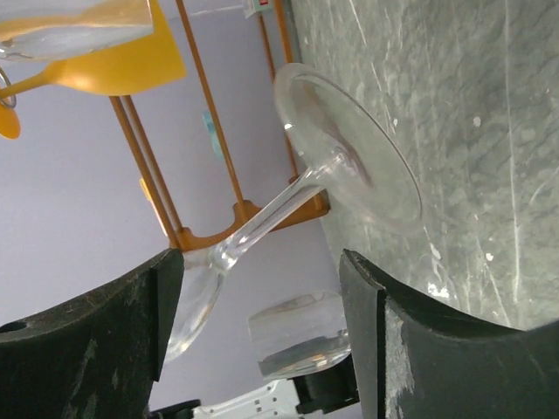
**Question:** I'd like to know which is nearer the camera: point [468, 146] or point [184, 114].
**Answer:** Point [468, 146]

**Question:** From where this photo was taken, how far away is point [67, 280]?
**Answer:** 83.8 cm

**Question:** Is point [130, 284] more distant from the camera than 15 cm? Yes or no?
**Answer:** No

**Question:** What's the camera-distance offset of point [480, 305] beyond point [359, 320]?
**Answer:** 17.7 cm

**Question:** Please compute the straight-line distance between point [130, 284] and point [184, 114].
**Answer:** 81.8 cm

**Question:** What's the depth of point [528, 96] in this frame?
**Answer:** 18.7 cm

